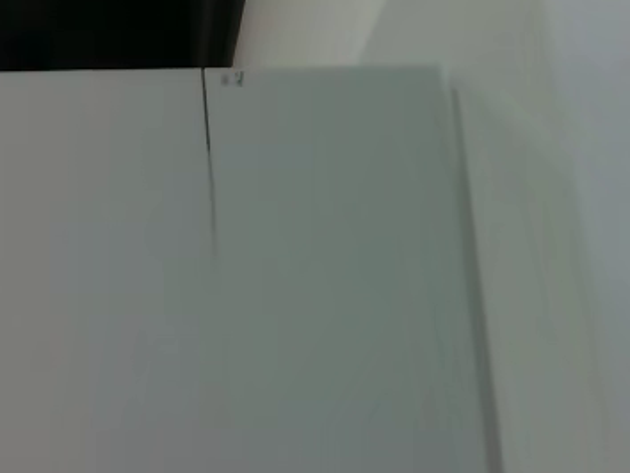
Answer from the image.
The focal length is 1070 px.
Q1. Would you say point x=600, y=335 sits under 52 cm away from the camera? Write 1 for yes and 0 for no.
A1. 0

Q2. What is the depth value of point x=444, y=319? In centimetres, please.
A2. Approximately 147 cm.

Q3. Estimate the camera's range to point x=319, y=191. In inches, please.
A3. That's 59 in.

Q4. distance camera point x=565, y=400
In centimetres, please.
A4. Looks like 120 cm.

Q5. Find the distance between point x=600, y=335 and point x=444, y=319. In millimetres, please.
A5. Just about 389 mm.

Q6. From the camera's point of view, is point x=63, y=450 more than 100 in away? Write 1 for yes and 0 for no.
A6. 0

